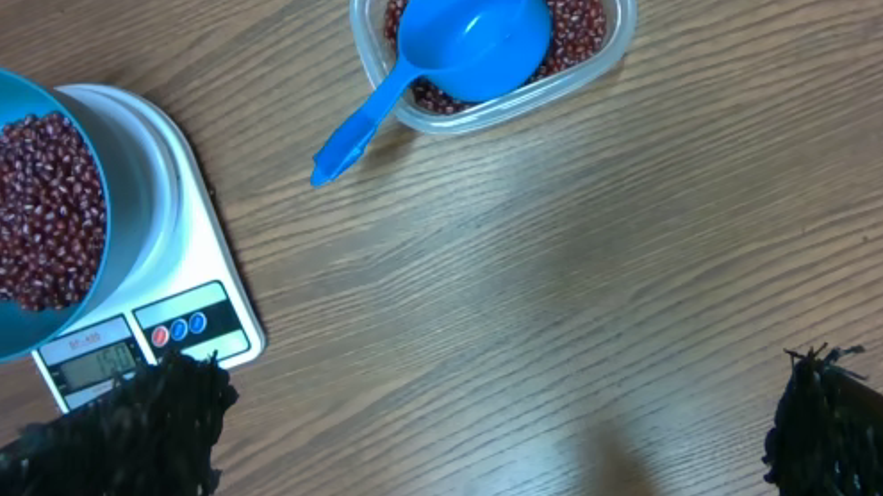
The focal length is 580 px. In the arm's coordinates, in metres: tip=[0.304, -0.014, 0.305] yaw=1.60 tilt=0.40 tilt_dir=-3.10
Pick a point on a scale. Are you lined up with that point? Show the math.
Scale: at (179, 307)
Spot straight below the gripper: (510, 214)
Gap right in the image ≈ -0.229 m
Gap up in the image ≈ -0.064 m
Image right, in the arm's axes = (cos(yaw), sin(yaw)) = (cos(1.60), sin(1.60)) = (-0.029, 1.000)
Image up, in the arm's axes = (-sin(yaw), cos(yaw)) = (-1.000, -0.029)
Move = gap right * image right + gap up * image up = -0.229 * (-0.029, 1.000) + (-0.064) * (-1.000, -0.029) = (0.071, -0.227) m
Target = tip + move = (0.304, -0.014) + (0.071, -0.227) = (0.375, -0.241) m
Length of the move = sqrt(0.071^2 + (-0.227)^2) = 0.238 m
Lined up (within 0.02 m)? 0.238 >= 0.02, so no
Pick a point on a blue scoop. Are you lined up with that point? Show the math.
Blue scoop: at (477, 13)
Spot straight below the gripper: (510, 214)
Gap right in the image ≈ -0.020 m
Gap up in the image ≈ 0.126 m
Image right, in the arm's axes = (cos(yaw), sin(yaw)) = (cos(1.60), sin(1.60)) = (-0.029, 1.000)
Image up, in the arm's axes = (-sin(yaw), cos(yaw)) = (-1.000, -0.029)
Move = gap right * image right + gap up * image up = -0.020 * (-0.029, 1.000) + 0.126 * (-1.000, -0.029) = (-0.125, -0.024) m
Target = tip + move = (0.304, -0.014) + (-0.125, -0.024) = (0.179, -0.038) m
Length of the move = sqrt((-0.125)^2 + (-0.024)^2) = 0.127 m
Lined up (within 0.02 m)? 0.127 >= 0.02, so no
